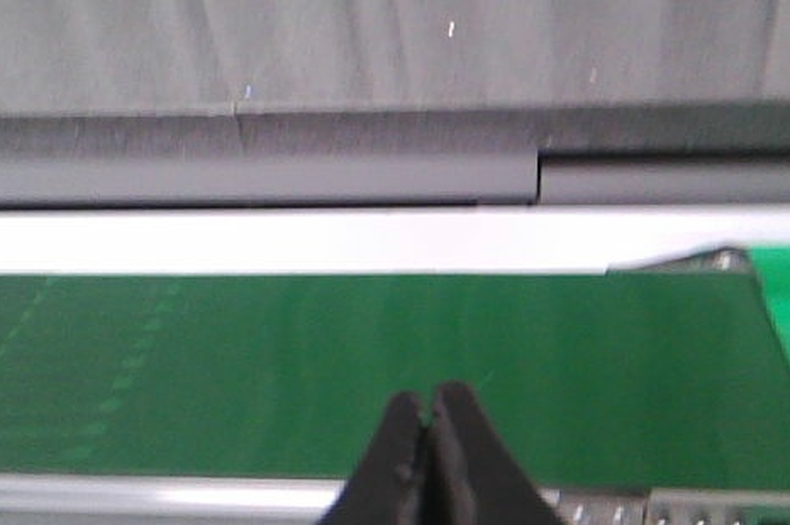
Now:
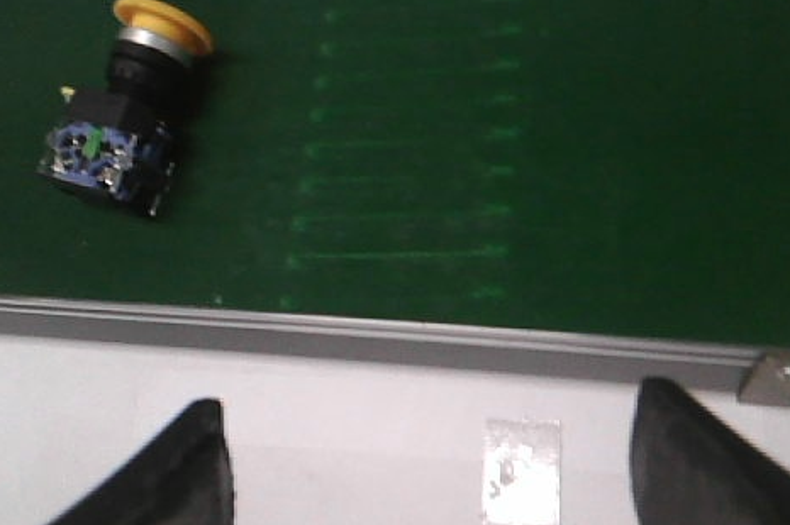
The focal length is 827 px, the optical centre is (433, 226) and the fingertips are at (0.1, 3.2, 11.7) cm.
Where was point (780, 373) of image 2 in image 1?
[575, 514]
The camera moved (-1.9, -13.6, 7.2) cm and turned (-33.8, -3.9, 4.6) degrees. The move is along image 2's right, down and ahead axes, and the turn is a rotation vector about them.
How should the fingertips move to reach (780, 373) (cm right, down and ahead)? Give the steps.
Same point in image 1: (575, 514)
Lens distortion: small
Without the rotation = (575, 514) rotated by (33.8, 3.9, -4.6) degrees = (634, -3)
Disparity in y = -3 − 373 = -376 px
Pixels from centre = -3 − 226 = -229 px
Depth = (focal length × move down − pixels from centre × move ahead) ÷ disparity = (827 × (-13.6) − (-229) × 7.2) ÷ (-376) = (-11247.2 − (-1648.8)) ÷ (-376) = -9598.4 ÷ (-376) = 25.5 cm
Right of the camera = (x − centre x) × depth ÷ focal length = (780 − 433) × 25.5 ÷ 827 = 10.7 cm
Down from the camera = (y − centre y) × depth ÷ focal length = (373 − 226) × 25.5 ÷ 827 = 4.5 cm
From the fingertips = (right, down, depth) − fingertips = (10.7, 4.5, 25.5) − (0.1, 3.2, 11.7) = (10.6, 1.3, 13.8) cm
Between the fingers? no
